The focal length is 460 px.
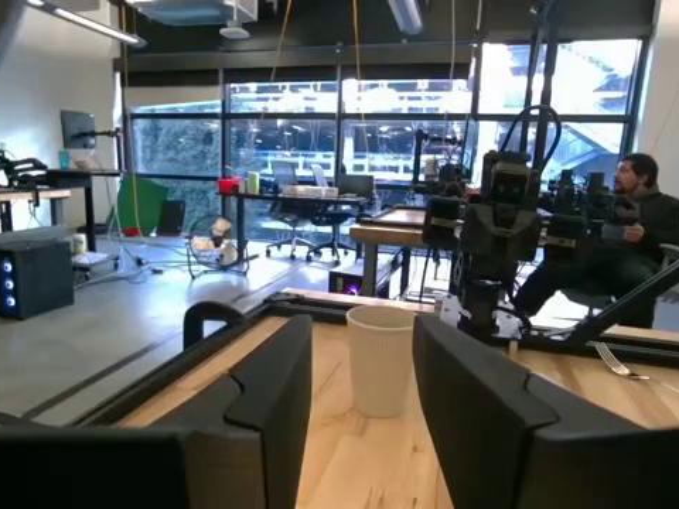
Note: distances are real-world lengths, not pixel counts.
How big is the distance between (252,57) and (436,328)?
5.117 m

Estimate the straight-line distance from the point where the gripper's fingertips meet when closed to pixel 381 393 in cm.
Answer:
42.5

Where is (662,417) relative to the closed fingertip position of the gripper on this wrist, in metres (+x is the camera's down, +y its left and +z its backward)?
(0.173, -0.375, -0.437)

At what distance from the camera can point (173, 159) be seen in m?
4.997

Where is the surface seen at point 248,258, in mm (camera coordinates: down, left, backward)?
(38, 990, -4922)

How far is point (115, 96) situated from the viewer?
5017 millimetres

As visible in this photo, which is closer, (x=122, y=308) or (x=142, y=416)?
(x=142, y=416)

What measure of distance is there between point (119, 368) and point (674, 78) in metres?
4.677

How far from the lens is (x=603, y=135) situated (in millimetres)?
4189

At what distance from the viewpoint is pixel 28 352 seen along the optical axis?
2.719 metres

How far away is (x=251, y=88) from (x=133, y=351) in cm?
304.7

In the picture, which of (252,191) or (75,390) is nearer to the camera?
(75,390)

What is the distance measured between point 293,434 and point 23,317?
12.938 feet

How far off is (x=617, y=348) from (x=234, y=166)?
15.039 feet

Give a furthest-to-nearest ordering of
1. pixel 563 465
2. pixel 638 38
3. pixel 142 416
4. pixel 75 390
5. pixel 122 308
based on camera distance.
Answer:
pixel 638 38 > pixel 122 308 > pixel 75 390 > pixel 142 416 > pixel 563 465

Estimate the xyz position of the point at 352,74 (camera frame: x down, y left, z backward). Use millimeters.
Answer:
(-1775, -126, -4524)

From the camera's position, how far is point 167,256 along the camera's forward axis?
5039 millimetres

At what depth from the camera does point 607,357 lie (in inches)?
27.06

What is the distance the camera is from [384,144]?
4.556 meters

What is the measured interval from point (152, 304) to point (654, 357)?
3.640 metres

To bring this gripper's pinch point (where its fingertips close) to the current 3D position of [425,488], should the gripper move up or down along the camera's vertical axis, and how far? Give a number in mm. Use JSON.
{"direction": "down", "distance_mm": 188}

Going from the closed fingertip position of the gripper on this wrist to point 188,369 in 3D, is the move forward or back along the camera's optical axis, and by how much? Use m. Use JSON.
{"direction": "forward", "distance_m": 0.501}

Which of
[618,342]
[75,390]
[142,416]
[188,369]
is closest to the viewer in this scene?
[142,416]

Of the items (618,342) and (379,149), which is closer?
(618,342)

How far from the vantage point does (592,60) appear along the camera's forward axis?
414.4 centimetres

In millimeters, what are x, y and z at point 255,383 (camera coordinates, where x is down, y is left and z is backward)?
(20, 13, -70)

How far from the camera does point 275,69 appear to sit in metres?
4.665
